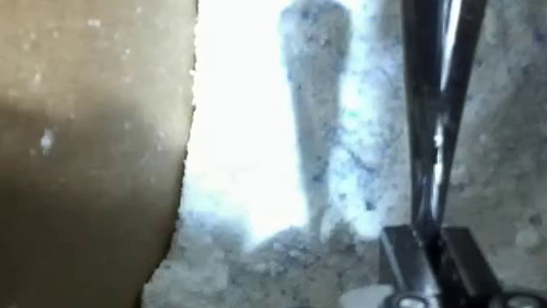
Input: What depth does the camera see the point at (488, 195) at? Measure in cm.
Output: Approximately 18.7 cm.
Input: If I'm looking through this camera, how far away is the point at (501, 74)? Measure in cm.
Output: Approximately 18.2 cm.
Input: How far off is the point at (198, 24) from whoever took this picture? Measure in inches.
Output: Approximately 7.6 in.
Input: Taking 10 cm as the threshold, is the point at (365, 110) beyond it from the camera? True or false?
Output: True.
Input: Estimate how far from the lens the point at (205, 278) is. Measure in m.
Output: Approximately 0.207 m.
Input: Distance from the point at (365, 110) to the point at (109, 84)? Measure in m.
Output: Approximately 0.070 m.
